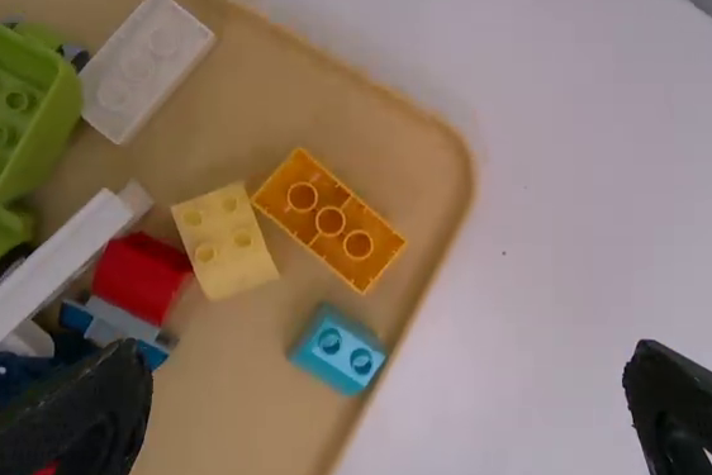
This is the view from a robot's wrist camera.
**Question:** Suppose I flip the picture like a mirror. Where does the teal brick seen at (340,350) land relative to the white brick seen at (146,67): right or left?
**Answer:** Left.

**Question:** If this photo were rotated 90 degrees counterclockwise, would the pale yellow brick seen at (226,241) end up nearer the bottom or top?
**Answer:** Bottom.

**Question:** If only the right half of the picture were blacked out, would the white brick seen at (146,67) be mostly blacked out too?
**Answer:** No.

